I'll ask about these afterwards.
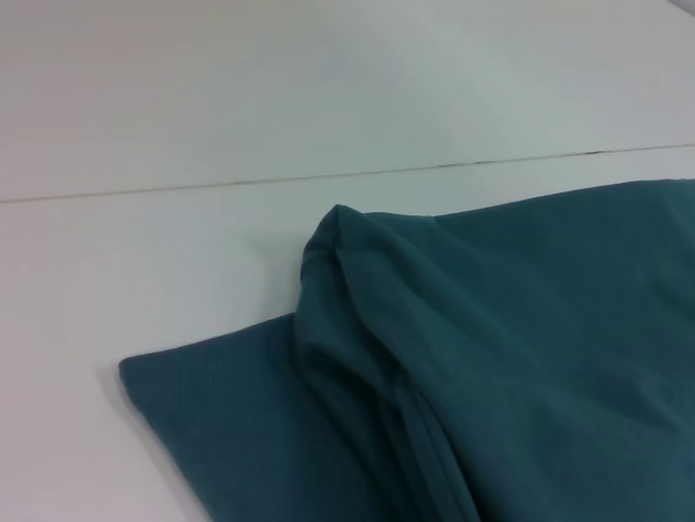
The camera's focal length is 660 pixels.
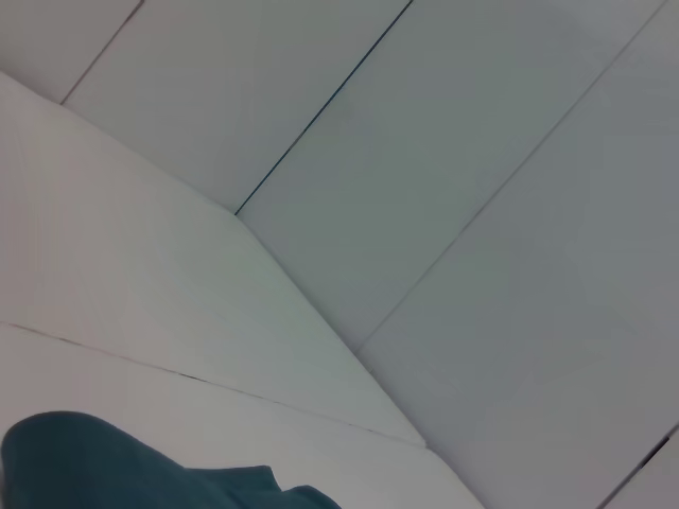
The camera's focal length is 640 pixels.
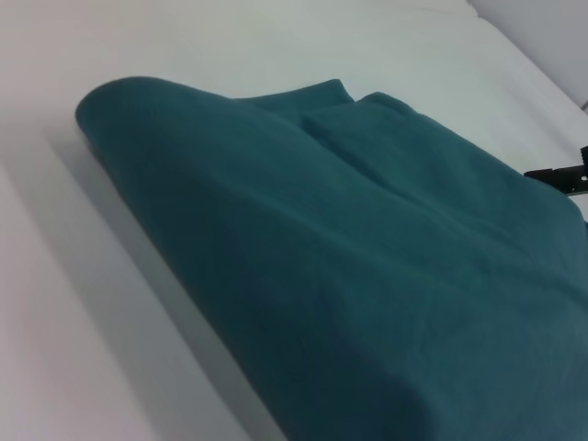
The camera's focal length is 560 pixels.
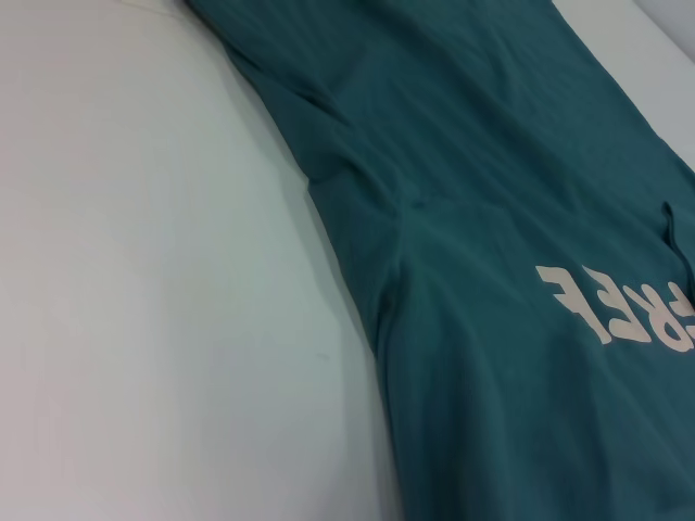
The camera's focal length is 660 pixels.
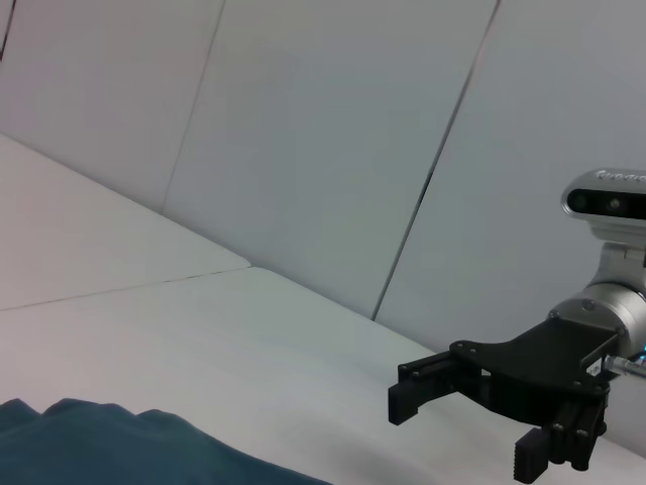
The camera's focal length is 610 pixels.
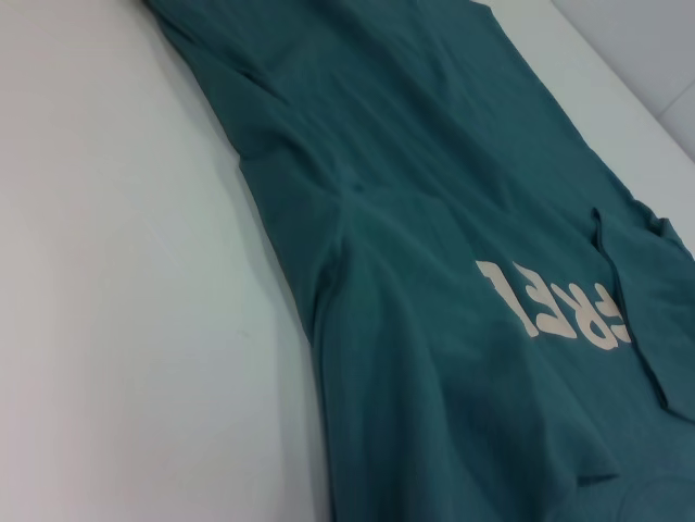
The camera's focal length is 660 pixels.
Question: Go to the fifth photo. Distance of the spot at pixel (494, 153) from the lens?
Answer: 77.5 centimetres.

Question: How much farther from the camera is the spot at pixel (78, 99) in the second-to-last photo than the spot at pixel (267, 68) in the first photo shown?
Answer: 52.8 centimetres.

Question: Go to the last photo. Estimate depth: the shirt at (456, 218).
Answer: 39.5 centimetres.

